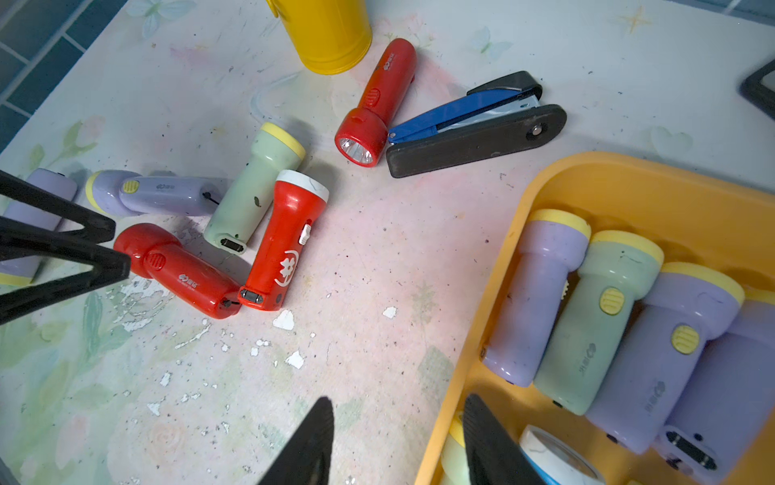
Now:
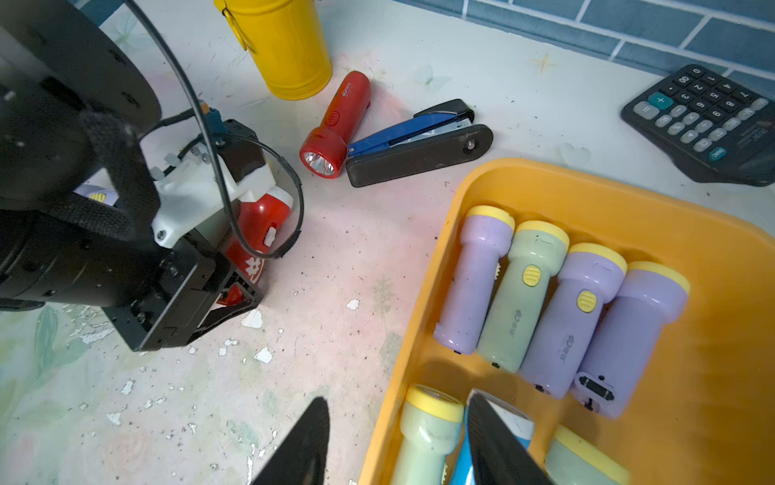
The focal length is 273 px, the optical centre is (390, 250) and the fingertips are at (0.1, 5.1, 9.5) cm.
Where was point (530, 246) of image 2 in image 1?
[612, 264]
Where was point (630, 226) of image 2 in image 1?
[743, 240]
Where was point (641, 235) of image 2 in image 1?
[757, 252]
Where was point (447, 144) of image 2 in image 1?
[508, 129]
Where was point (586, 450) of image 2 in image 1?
out of view
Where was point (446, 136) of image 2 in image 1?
[507, 119]
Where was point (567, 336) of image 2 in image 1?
[655, 382]
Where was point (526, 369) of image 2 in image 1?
[597, 414]
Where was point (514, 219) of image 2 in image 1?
[590, 226]
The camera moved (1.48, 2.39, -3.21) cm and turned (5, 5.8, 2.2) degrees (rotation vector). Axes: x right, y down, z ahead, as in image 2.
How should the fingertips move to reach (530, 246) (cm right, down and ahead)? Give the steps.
Match in image 1: (612, 264)
Lens distortion: small
Corrected for the turn = (612, 264) rotated by (-5, -5.8, -2.2) degrees = (571, 279)
Shift in x = 571 - 530 = 41 px
Pixels from centre = 571 - 390 = 181 px
Depth = (focal length * move right - pixels from centre * move ahead) / shift = (273 * 1.48 - 181 * (-3.21)) / 41 = (404.04 - (-581.01)) / 41 = 985.05 / 41 = 24.0 cm
Right of the camera = (x - centre x) * depth / focal length = (530 - 390) * 24.0 / 273 = 12.3 cm
Down from the camera = (y - centre y) * depth / focal length = (246 - 250) * 24.0 / 273 = -0.4 cm
Offset = (right, down, depth) - fingertips = (12.3, -0.4, 24.0) - (0.1, 5.1, 9.5) = (12.2, -5.5, 14.5) cm
Between the fingers? no
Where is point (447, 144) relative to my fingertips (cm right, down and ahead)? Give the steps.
Match in image 1: (508, 129)
Lens distortion: small
Corrected for the turn = (508, 129) rotated by (-5, -5.8, -2.2) degrees = (469, 157)
Shift in x = 469 - 447 = 22 px
Pixels from centre = 469 - 390 = 79 px
Depth = (focal length * move right - pixels from centre * move ahead) / shift = (273 * 1.48 - 79 * (-3.21)) / 22 = (404.04 - (-253.59)) / 22 = 657.63 / 22 = 29.9 cm
Right of the camera ~ 6.2 cm
Down from the camera ~ -10.9 cm
Offset = (right, down, depth) - fingertips = (6.2, -10.9, 29.9) - (0.1, 5.1, 9.5) = (6.1, -16.0, 20.4) cm
Between the fingers? no
